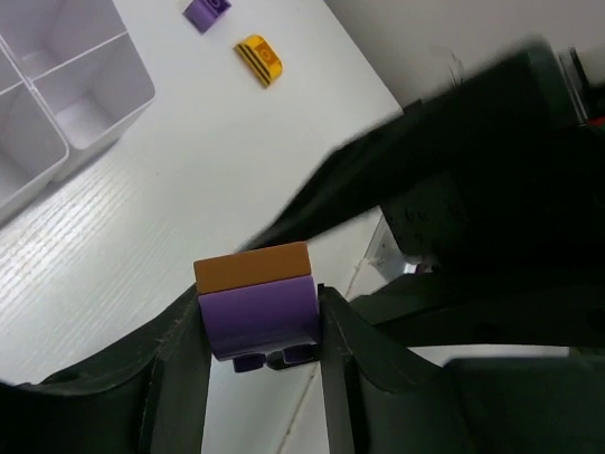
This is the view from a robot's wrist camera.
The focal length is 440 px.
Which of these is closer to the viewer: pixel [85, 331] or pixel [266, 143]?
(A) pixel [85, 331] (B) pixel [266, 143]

A

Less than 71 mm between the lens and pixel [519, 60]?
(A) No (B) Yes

A

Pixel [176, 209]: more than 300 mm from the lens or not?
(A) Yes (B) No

A

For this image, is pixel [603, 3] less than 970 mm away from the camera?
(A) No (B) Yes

B

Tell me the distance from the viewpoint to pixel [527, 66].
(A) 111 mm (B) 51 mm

A

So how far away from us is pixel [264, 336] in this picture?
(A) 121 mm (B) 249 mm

A

